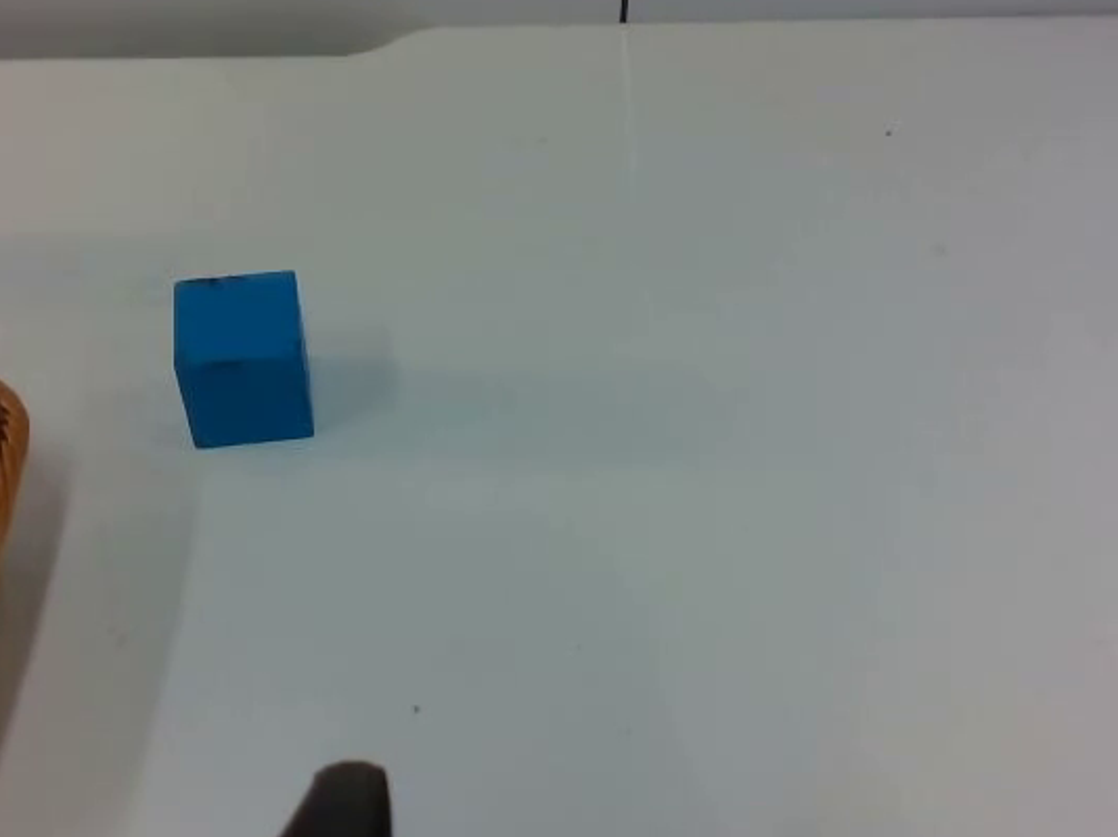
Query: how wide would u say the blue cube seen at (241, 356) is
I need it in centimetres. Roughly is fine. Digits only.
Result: 5
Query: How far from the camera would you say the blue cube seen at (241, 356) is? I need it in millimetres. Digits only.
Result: 491
